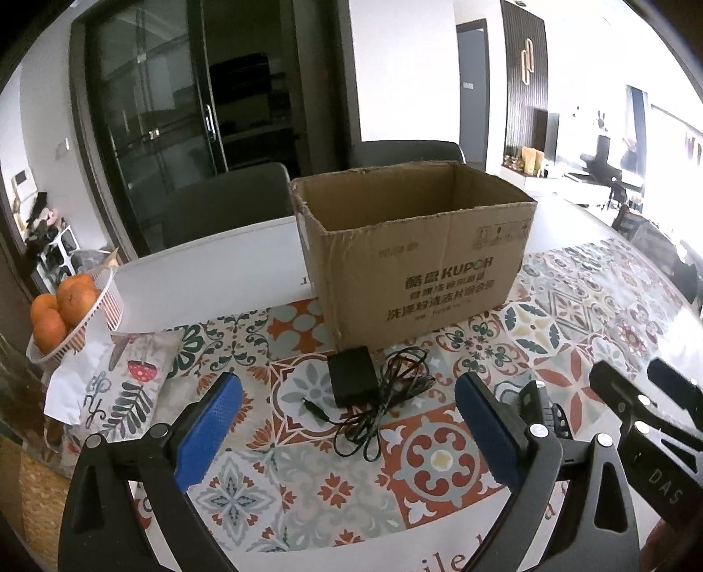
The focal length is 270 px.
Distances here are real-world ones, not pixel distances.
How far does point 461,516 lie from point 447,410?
10.4cm

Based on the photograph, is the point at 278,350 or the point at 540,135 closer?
the point at 278,350

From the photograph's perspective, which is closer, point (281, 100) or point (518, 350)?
point (518, 350)

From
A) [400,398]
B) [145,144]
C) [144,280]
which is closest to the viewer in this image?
[400,398]

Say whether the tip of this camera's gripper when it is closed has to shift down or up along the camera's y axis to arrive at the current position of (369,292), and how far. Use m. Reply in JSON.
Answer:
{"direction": "up", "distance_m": 0.040}

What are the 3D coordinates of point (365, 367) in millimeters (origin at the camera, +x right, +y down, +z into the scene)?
(16, 62, 243)

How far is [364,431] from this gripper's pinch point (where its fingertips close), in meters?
0.11

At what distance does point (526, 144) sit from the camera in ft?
6.82

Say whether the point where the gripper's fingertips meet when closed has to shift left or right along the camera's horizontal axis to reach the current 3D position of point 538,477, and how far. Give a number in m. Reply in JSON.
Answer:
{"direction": "right", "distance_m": 0.049}

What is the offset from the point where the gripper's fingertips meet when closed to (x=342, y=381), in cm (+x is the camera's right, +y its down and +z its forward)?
(-0.5, 3.9, 10.4)

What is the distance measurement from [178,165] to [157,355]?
1.41 meters

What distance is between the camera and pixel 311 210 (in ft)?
1.01

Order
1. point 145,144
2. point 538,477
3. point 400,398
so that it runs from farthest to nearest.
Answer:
point 145,144
point 400,398
point 538,477

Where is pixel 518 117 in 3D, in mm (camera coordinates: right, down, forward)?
(1726, -1839, 1865)

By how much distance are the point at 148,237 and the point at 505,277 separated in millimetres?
1859

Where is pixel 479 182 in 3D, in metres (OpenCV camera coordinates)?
(0.169, -0.151, 0.298)

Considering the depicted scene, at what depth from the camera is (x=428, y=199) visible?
1.137 feet

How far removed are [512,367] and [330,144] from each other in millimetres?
1518

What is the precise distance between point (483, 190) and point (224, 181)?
0.57 meters

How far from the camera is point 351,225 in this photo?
33.7 cm

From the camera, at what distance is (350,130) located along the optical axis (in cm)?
117.3

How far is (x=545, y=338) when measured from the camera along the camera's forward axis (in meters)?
0.27

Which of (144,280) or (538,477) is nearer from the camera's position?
(538,477)

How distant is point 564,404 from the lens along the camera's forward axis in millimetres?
203

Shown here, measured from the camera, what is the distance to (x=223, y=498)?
173 millimetres

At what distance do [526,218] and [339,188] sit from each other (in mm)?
213

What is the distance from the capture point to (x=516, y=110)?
1.81 meters
